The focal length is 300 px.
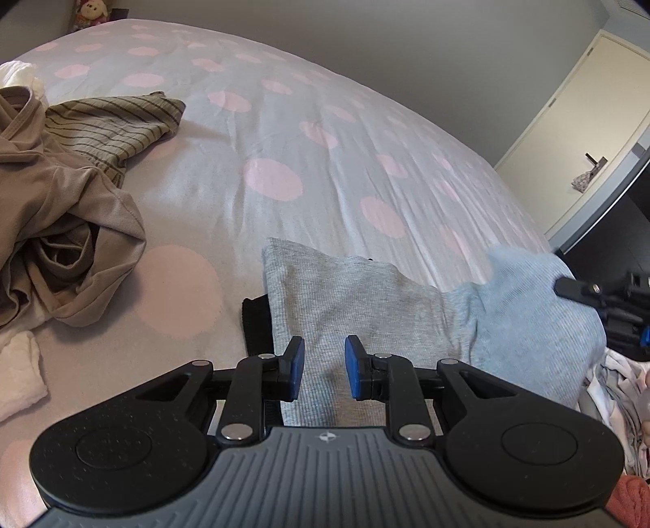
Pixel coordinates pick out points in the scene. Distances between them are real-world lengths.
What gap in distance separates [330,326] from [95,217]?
17.7cm

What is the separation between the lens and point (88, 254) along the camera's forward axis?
0.459 feet

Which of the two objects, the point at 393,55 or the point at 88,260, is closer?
the point at 88,260

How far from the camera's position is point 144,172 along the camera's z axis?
9.46 inches

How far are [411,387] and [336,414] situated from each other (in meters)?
0.103

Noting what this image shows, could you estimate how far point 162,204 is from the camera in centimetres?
23.0

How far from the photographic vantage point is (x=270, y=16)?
1265 mm

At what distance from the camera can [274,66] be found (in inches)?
25.24

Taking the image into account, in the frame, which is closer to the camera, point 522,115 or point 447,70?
point 447,70

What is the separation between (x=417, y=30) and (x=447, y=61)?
12.21 inches

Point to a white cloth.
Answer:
(16,366)

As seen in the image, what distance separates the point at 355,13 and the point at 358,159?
62.19 inches

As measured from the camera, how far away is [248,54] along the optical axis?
63.0 cm

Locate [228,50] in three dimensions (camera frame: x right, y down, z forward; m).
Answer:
(-0.254, -0.566, 0.594)

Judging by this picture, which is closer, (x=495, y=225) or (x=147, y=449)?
(x=147, y=449)

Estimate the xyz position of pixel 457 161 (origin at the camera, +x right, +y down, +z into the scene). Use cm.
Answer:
(41.7, -35.0, 86.2)

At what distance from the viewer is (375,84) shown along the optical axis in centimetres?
168.2

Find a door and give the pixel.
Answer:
(585, 134)

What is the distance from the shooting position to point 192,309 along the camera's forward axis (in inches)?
7.52
